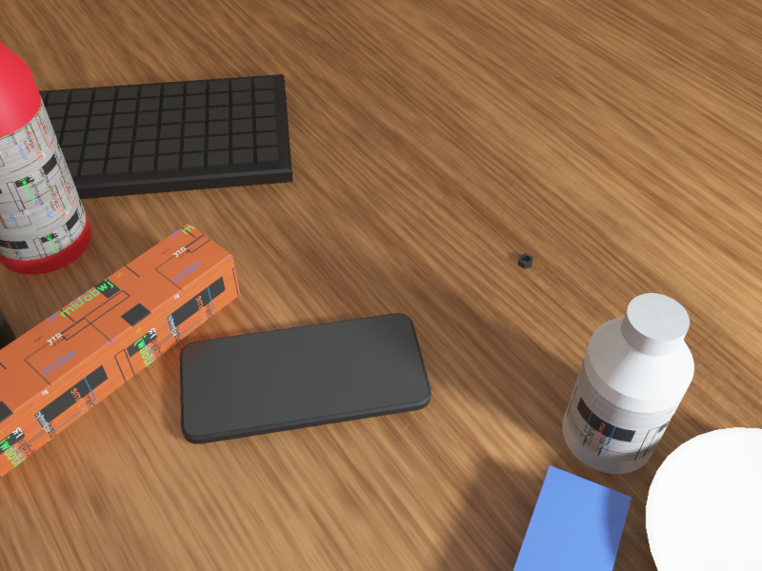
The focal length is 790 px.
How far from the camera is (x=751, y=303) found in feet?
1.770

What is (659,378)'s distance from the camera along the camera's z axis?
39.3cm

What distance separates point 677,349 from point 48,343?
0.350m

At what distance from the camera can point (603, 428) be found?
427mm

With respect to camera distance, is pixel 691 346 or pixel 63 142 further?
pixel 63 142

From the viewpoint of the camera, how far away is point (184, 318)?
506 millimetres

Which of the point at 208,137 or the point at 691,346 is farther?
the point at 208,137

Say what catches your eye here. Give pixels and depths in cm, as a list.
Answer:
- bottle (630, 385): 39.7 cm

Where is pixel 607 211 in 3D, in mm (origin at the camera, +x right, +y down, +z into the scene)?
(171, -56, 598)

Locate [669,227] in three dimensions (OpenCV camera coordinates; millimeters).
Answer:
(214, -43, 587)

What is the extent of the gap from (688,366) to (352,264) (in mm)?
244

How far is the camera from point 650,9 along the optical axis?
2.590ft

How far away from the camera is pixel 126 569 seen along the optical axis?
0.417 meters

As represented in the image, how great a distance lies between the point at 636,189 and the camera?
0.614 meters

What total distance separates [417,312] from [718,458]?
0.668 ft

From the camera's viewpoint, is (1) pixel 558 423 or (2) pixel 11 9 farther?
(2) pixel 11 9

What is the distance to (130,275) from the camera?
19.59 inches

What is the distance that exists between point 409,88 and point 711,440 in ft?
1.327
